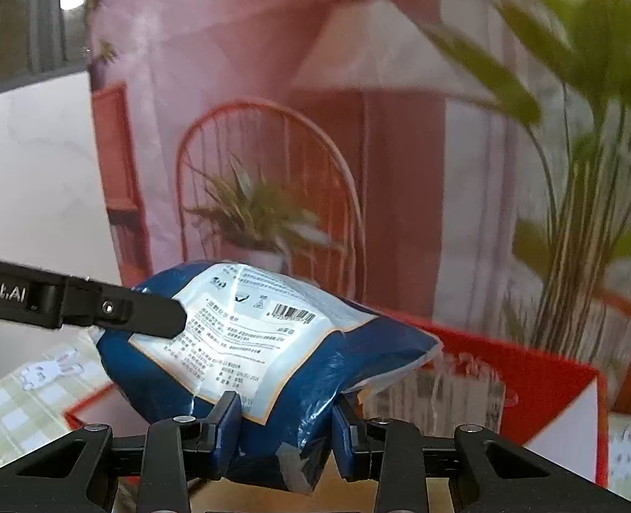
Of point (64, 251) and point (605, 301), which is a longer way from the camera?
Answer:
point (64, 251)
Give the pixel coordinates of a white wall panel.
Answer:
(4, 188)
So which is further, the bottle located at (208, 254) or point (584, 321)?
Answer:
I don't see any bottle in this image.
